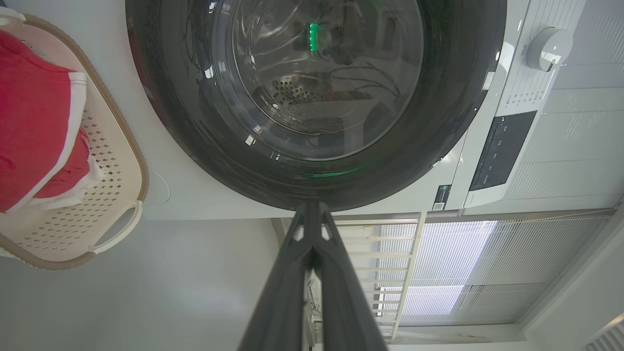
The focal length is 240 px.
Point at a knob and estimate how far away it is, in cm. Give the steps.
Position in the image: (549, 50)
Edge pixels: (544, 71), (554, 28)
Size in pixels = √((554 - 544)² + (71 - 28)²) = 44 px
Physical size ≈ 5.8 cm
Distance from the camera = focal length × physical size / size in pixels = 240 × 5.8 / 44 = 31.6 cm
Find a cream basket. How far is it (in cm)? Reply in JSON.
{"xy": [48, 238], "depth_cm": 32.2}
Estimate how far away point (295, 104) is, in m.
0.408
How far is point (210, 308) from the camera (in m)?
0.877
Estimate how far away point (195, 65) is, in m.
0.328
